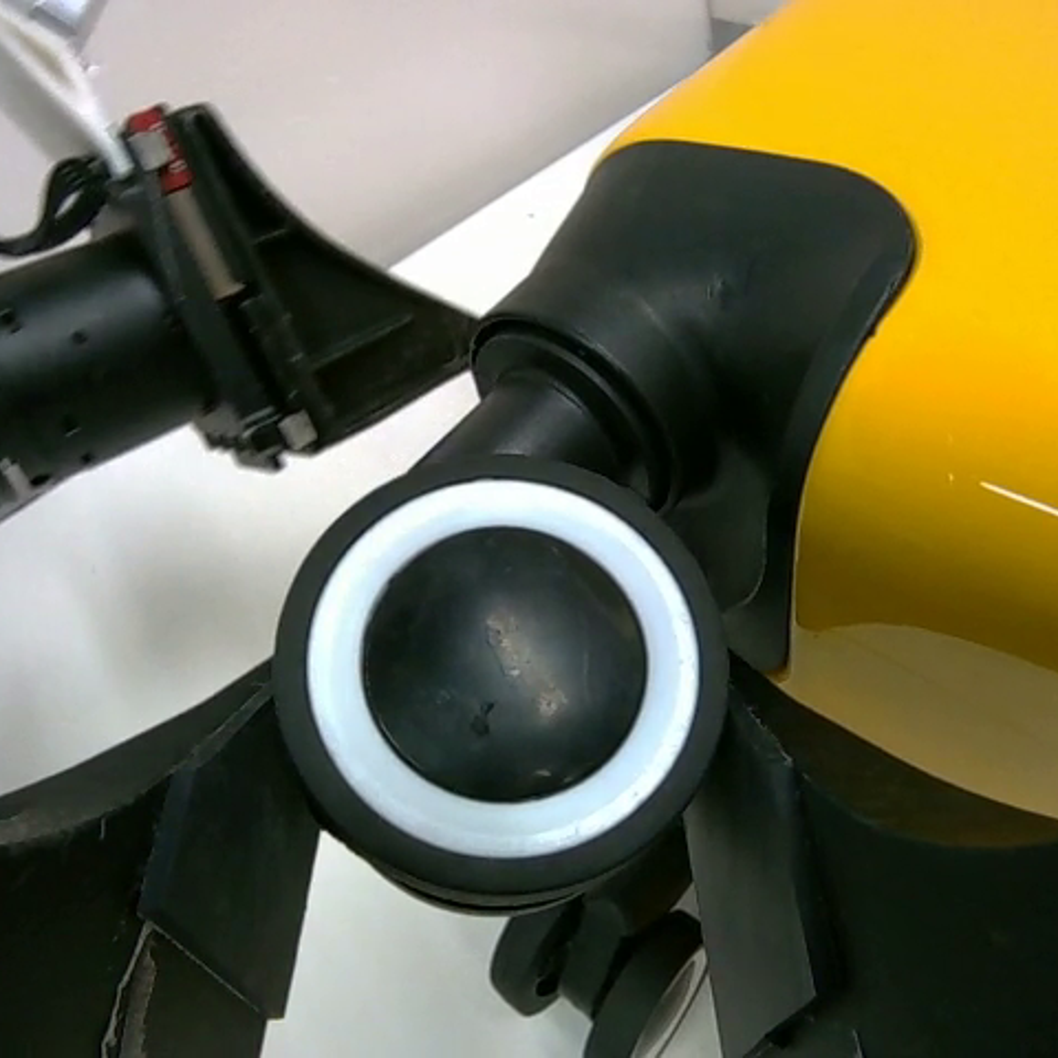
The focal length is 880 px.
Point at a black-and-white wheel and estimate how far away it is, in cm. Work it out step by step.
Pixel: (494, 750)
Endpoints: (306, 787), (698, 567)
Size in the image = √((698 - 306)² + (787 - 567)²) = 450 px
Physical size ≈ 5.3 cm
Depth = focal length · physical size / size in the image = 880 · 5.3 / 450 = 10.4 cm
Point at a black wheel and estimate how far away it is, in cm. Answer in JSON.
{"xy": [646, 1003], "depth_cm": 25.6}
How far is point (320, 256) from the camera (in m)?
0.26
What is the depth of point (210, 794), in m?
0.09
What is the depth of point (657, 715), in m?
0.10
